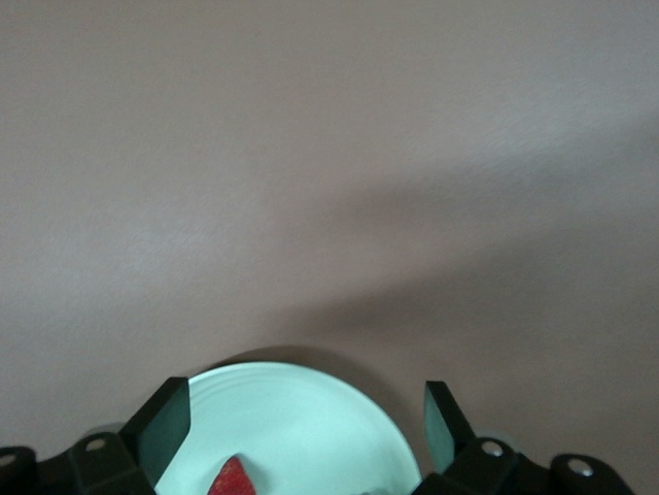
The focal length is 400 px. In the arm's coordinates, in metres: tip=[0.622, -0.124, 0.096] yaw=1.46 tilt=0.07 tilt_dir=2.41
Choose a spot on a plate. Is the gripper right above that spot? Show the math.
Plate: pixel (307, 435)
Where the gripper would land: (311, 340)
Error right in the picture ~ -0.004 m
Error up in the picture ~ -0.063 m
Picture right, in the arm's axes = (cos(yaw), sin(yaw)) = (cos(1.46), sin(1.46)) = (0.111, 0.994)
Picture up, in the arm's axes = (-sin(yaw), cos(yaw)) = (-0.994, 0.111)
Move = error right * picture right + error up * picture up = -0.004 * (0.111, 0.994) + (-0.063) * (-0.994, 0.111) = (0.062, -0.011) m
Target = tip + move = (0.622, -0.124) + (0.062, -0.011) = (0.684, -0.135) m
Distance to move = sqrt(0.062**2 + (-0.011)**2) = 0.063 m
Lined up (within 0.02 m)? 0.063 >= 0.02, so no
